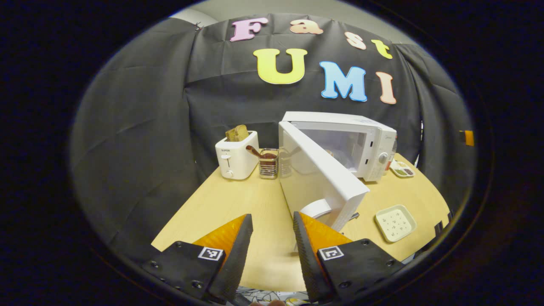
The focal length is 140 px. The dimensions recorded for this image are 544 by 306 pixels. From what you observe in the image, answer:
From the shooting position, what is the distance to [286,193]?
1.379 feet

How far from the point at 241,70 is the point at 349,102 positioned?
781 millimetres

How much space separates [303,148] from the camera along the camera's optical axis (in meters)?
0.237

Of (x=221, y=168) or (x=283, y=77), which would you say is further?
(x=283, y=77)

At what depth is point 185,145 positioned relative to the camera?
2.638 ft

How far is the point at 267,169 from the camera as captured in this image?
56.2cm

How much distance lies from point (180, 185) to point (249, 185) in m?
0.561

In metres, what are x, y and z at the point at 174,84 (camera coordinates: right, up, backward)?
(-0.642, 0.537, -0.602)

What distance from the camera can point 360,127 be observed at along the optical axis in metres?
0.398

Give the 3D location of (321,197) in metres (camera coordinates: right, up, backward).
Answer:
(0.070, -0.066, -0.171)

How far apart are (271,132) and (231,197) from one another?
563 mm

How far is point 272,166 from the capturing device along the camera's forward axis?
1.813ft

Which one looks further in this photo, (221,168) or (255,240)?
(221,168)

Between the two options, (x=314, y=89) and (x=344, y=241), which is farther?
(x=314, y=89)

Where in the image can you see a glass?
[285,161]

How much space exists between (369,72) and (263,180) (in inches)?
46.54

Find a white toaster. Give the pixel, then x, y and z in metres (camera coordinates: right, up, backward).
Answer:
[236,155], at (-0.135, 0.003, -0.507)

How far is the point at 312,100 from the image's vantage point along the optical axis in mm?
804

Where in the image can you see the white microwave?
(340,136)

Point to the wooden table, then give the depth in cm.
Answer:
(221, 204), 43.3 cm

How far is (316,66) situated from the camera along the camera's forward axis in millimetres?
699

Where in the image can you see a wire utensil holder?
(267, 163)
